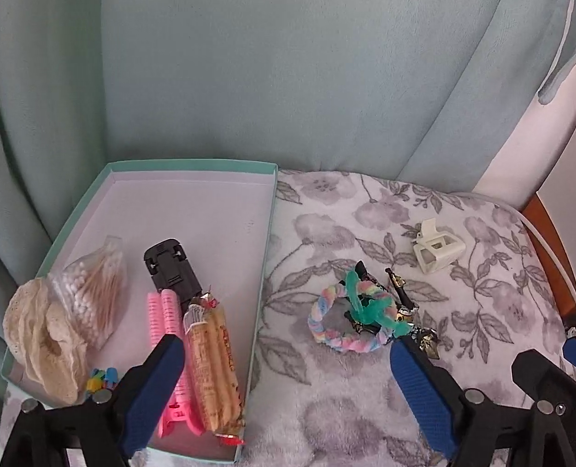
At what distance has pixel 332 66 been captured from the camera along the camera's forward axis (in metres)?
0.251

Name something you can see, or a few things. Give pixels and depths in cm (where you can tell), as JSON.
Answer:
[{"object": "snack packet", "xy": [214, 359], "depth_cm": 15.3}, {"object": "teal tray", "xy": [268, 203], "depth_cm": 31.6}, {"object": "black clip", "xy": [168, 267], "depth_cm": 21.3}, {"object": "lace scrunchie", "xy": [42, 350]}]

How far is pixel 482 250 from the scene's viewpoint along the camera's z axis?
0.296 m

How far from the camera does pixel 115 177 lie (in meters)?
0.333

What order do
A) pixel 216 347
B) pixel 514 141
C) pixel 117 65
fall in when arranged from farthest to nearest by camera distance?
pixel 514 141 → pixel 117 65 → pixel 216 347

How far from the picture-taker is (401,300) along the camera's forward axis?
0.227 m

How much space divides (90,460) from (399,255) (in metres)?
0.297

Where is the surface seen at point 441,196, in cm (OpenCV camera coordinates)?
(21.3, -5.6, 35.4)

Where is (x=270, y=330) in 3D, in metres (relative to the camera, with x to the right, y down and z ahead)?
(-0.015, 0.079, 0.222)

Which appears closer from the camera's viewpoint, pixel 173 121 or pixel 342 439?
pixel 342 439

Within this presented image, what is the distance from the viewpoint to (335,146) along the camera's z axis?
33.1 cm

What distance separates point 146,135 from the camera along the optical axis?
0.313 metres

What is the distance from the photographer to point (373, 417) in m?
0.175

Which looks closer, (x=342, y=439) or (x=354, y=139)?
(x=342, y=439)

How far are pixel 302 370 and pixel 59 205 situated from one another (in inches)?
12.41

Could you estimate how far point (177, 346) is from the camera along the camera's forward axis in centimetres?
9.7

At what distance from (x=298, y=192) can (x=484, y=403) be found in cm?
29.7

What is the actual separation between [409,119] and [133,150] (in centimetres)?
34.8
